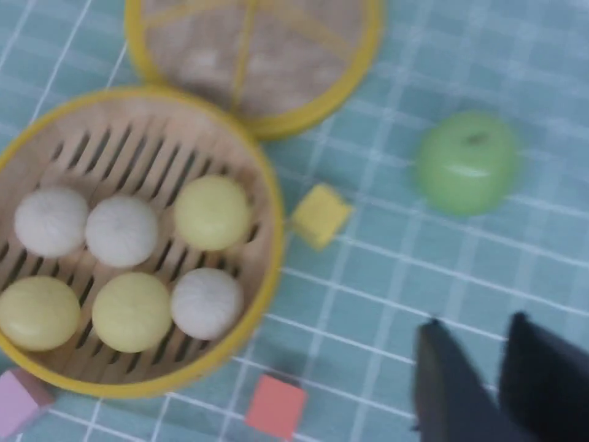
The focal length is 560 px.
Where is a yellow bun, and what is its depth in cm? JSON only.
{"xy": [130, 309], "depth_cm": 39.9}
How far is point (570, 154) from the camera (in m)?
0.496
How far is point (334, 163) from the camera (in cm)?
50.3
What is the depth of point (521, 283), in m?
0.467
